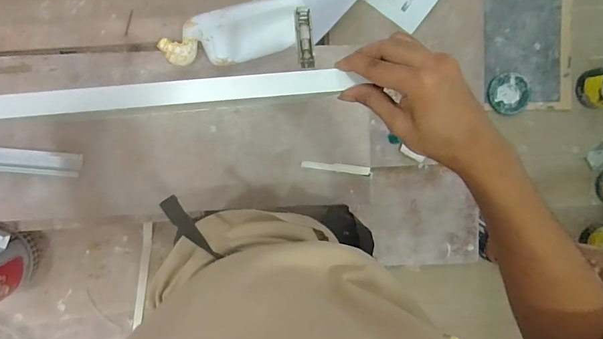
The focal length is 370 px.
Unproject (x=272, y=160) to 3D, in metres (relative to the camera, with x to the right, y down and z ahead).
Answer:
(-0.059, -0.019, 0.717)

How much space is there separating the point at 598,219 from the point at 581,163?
0.278 meters

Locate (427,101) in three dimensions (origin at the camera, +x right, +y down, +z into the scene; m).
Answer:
(0.100, -0.056, 0.311)

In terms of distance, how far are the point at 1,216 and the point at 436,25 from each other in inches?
59.79

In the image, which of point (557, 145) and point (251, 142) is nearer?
point (251, 142)

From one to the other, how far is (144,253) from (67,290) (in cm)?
21.3

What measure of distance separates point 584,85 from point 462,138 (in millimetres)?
1627

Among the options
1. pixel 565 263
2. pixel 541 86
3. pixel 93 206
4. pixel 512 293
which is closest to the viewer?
pixel 565 263

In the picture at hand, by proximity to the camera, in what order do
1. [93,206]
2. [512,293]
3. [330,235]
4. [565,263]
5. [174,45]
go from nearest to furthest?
[565,263] → [512,293] → [330,235] → [174,45] → [93,206]

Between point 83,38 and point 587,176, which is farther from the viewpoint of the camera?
point 587,176

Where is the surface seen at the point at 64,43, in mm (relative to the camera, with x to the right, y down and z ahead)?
(-442, -236, 642)

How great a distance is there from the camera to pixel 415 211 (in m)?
1.583

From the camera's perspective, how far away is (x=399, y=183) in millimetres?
1565

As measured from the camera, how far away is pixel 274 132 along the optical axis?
711 mm

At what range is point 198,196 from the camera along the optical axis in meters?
0.717

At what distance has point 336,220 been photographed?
22.57 inches

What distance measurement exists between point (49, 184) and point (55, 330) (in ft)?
1.370

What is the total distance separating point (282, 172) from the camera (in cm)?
72.2

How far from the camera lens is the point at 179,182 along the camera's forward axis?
706 mm

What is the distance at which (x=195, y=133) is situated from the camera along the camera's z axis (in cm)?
69.4

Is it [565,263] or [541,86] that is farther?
[541,86]

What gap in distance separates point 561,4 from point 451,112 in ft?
5.417

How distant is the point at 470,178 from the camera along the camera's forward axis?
0.340 metres
